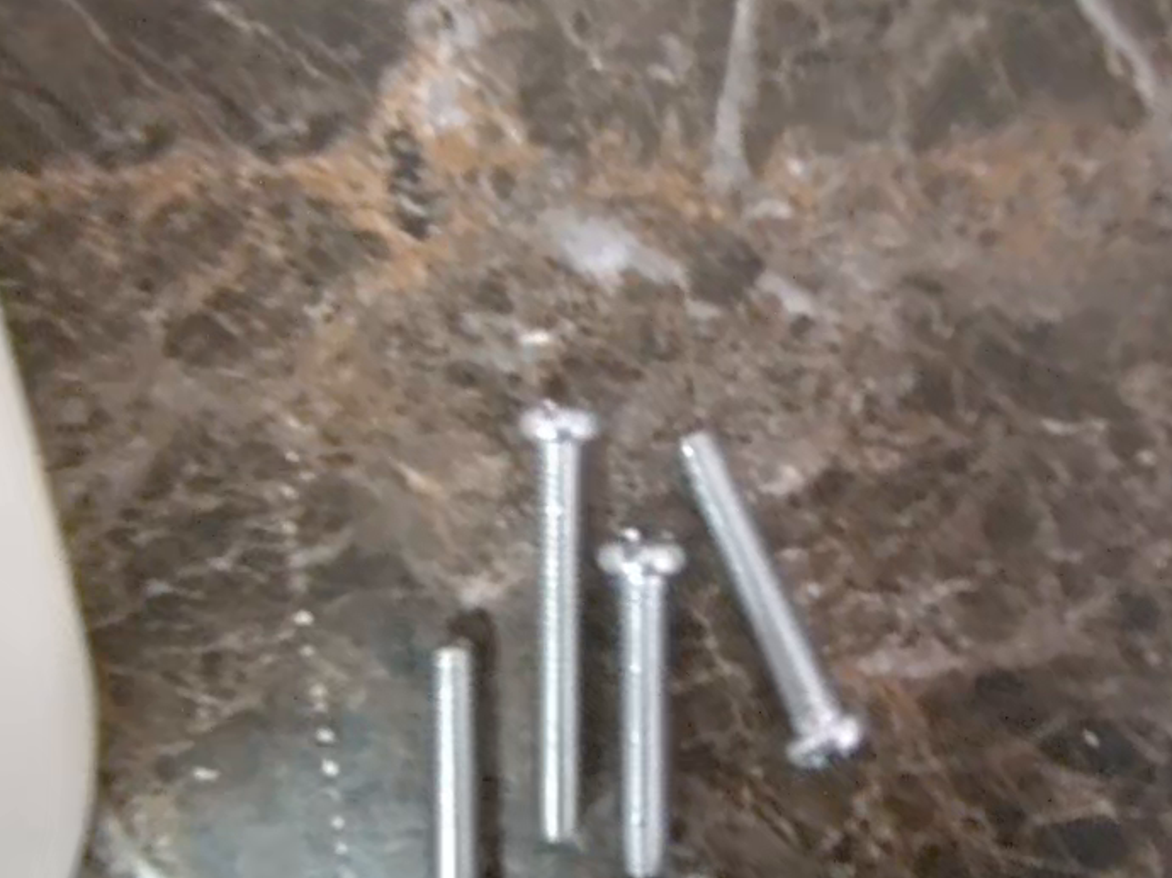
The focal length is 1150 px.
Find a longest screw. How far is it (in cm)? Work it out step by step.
Location: (563, 427)
Edges: (560, 405), (560, 844)
Size in pixels = 844 - 405 = 439 px
Real size ≈ 4.3 cm
Distance from the camera = focal length · real size / size in pixels = 1150 · 4.3 / 439 = 11.3 cm
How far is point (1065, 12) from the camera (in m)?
0.116
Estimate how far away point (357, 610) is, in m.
0.128
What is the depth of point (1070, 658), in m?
0.118
